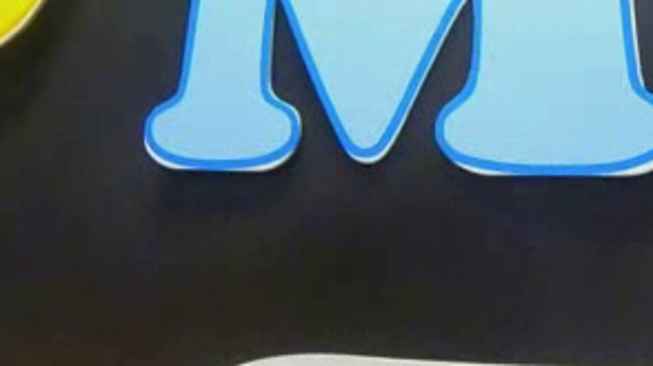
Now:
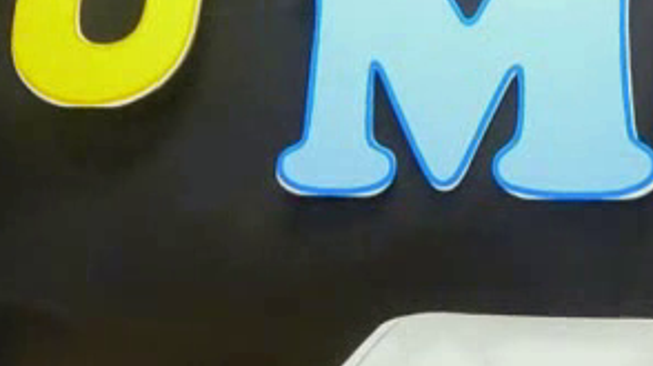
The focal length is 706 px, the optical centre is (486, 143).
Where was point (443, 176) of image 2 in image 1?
[365, 141]
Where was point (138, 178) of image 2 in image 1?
[5, 153]
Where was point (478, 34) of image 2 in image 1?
out of view
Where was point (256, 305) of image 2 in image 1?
[133, 317]
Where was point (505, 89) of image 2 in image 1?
[454, 19]
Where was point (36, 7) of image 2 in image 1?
out of view
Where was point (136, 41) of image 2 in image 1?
out of view
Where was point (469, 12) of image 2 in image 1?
out of view
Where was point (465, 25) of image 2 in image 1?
out of view
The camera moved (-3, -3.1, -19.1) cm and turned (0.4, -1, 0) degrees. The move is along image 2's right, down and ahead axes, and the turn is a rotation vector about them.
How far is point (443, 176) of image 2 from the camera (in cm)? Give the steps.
Match in image 1: (365, 141)
Lens distortion: small
With the camera's turn undone = (365, 141) rotated by (-0.4, 1, 0) degrees = (378, 146)
Disparity in x = 378 - 443 = -65 px
Pixels from centre = 378 - 486 = -108 px
Depth = (focal length * move right - pixels from centre * move ahead) / disparity = (706 * (-3) - (-108) * (-19.1)) / (-65) = (-2118 - 2062.8) / (-65) = -4180.8 / (-65) = 64.3 cm
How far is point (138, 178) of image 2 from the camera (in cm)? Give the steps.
Match in image 1: (5, 153)
Lens distortion: too large to triangulate
Depth: about 68.7 cm
